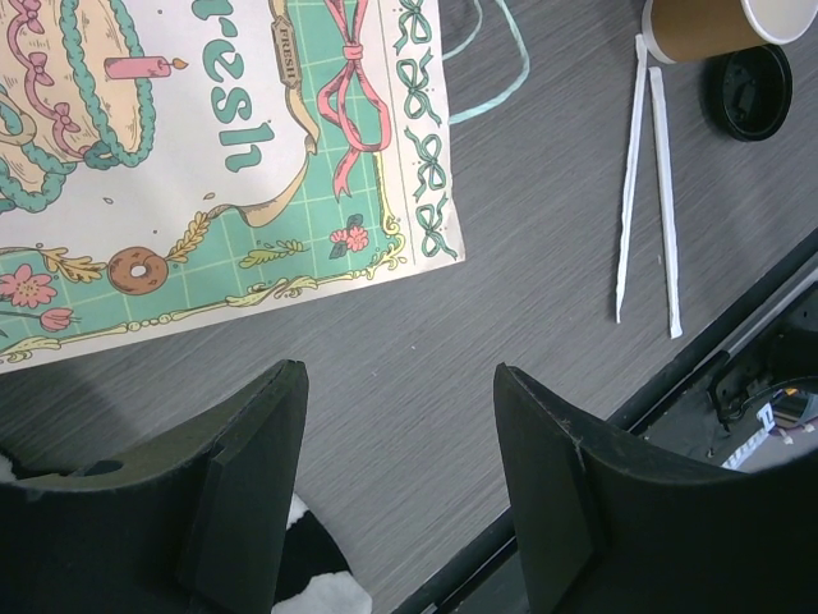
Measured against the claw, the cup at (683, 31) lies right.
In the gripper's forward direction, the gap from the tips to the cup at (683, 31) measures 325 mm.
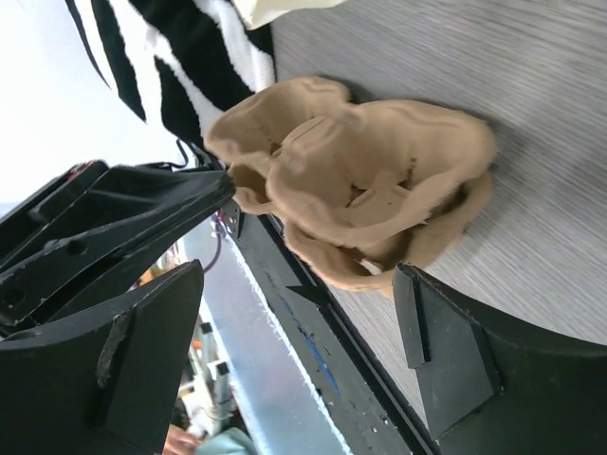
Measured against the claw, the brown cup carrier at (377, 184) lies right.
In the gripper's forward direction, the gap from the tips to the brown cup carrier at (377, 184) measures 89 mm.
